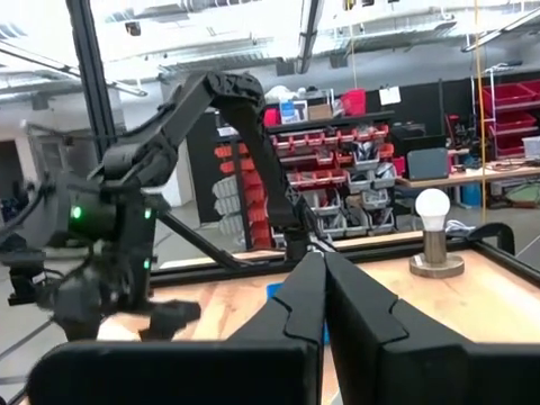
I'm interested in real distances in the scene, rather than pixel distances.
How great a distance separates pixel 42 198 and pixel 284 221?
0.468 meters

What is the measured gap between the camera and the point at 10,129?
485.5 cm

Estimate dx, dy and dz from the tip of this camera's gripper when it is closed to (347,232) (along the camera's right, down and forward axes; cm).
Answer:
(46.5, 16.6, 214.0)

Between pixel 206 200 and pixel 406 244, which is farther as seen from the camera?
pixel 206 200

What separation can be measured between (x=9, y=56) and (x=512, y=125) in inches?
221.42

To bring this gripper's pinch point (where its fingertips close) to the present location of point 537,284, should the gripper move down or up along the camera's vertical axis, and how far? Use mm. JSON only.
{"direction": "down", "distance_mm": 107}

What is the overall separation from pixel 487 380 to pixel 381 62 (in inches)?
200.06

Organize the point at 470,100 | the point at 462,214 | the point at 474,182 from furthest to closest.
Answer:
the point at 470,100 → the point at 462,214 → the point at 474,182

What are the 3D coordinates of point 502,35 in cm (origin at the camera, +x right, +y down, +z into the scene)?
(287.0, -206.5, 435.6)

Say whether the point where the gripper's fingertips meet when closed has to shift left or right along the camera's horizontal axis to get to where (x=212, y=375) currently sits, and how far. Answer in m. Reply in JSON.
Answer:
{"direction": "left", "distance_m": 0.021}

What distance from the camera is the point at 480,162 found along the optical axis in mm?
2450

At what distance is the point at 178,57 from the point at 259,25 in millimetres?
1163

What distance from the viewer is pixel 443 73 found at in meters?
4.472

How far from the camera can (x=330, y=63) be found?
466.3 centimetres

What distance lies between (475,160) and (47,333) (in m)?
3.357

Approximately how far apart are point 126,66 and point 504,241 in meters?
4.957

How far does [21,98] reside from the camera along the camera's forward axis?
4.865 meters

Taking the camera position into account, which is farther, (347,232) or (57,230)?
(347,232)

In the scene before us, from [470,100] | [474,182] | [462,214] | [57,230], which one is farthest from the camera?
[470,100]

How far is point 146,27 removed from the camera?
4300mm

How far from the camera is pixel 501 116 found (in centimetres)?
354.6

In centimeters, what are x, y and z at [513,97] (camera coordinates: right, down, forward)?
(243.9, -105.4, 352.5)

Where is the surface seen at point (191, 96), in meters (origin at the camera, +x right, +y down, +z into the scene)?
(-0.109, -0.149, 0.516)

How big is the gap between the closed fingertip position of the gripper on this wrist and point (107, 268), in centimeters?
33.0

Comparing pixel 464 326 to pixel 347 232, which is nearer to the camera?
pixel 464 326

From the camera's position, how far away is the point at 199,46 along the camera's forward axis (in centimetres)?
450.3

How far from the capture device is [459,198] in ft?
11.522
